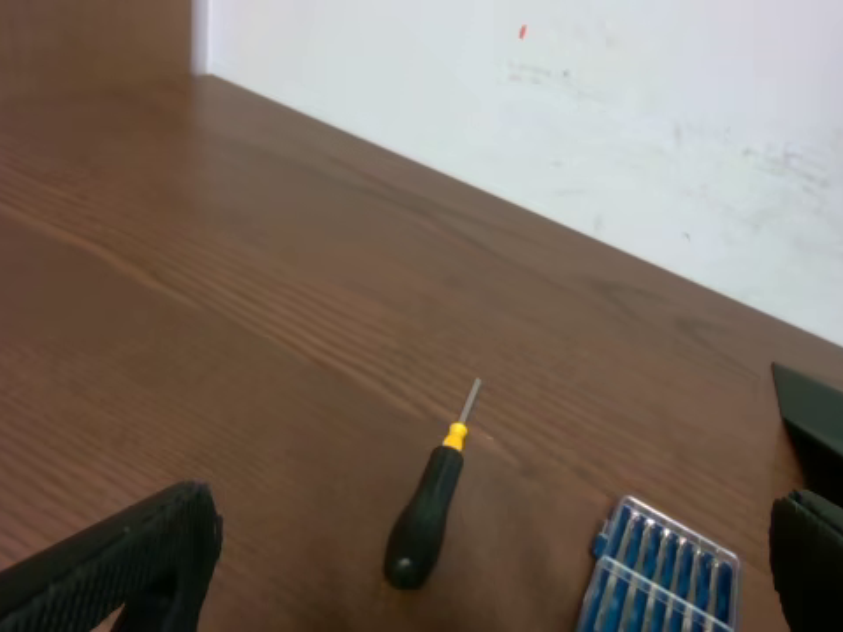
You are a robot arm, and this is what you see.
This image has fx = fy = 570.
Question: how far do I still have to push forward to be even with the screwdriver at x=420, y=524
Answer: Roughly 12.0 cm

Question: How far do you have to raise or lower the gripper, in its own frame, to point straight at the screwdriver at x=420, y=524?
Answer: 12.6 cm down

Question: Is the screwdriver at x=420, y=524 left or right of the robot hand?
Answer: Left

